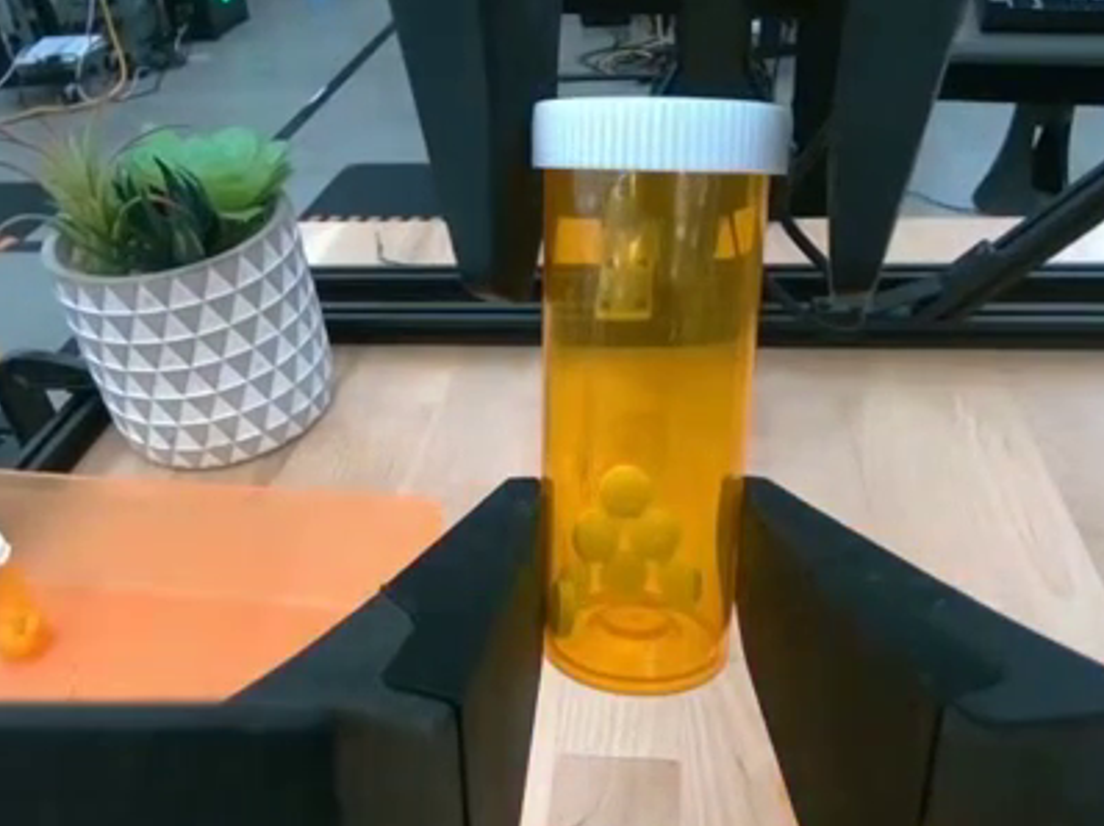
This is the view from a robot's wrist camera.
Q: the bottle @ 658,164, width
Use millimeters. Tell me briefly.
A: The true width of the bottle @ 658,164 is 21 millimetres.
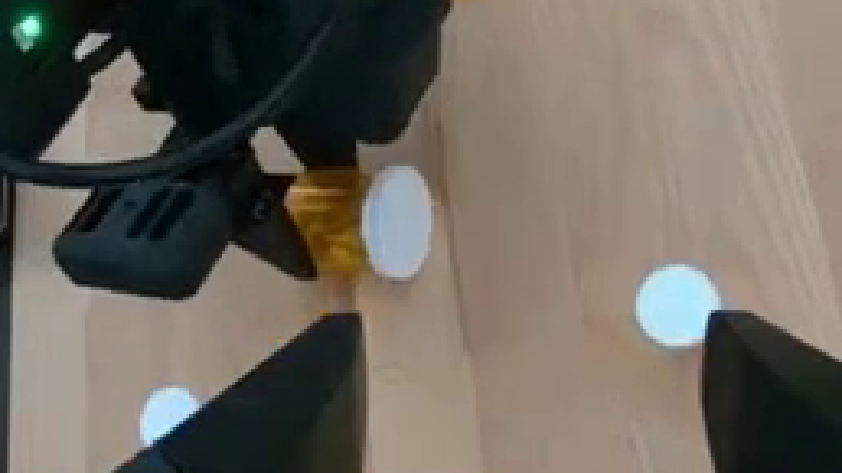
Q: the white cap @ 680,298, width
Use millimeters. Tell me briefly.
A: The true width of the white cap @ 680,298 is 25 millimetres.
